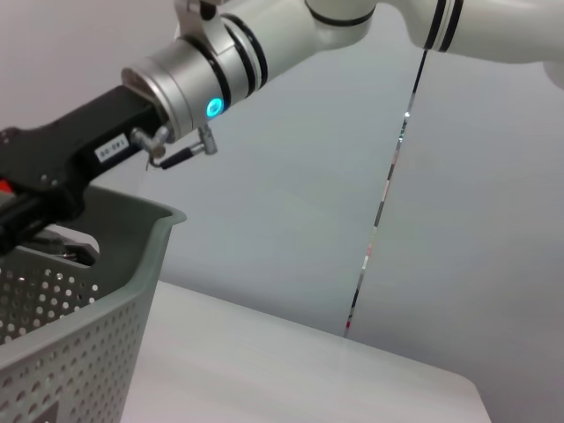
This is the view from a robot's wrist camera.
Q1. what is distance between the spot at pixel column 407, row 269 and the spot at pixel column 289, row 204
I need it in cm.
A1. 22

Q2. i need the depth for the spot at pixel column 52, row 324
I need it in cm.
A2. 23

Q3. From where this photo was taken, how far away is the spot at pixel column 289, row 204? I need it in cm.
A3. 89

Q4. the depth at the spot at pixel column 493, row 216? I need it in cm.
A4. 82

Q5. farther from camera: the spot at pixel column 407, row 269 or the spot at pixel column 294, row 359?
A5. spot at pixel column 407, row 269

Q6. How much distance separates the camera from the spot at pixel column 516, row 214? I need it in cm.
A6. 81

